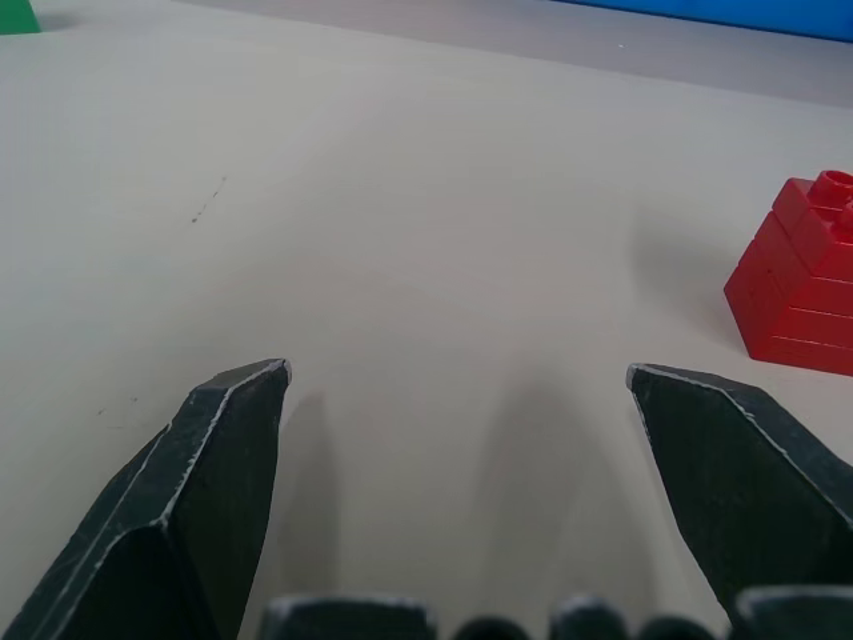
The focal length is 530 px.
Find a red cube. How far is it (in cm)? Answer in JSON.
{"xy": [801, 292], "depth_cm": 12.6}
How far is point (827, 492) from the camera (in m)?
0.058
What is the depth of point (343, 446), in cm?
11.1
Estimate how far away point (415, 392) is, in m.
0.123
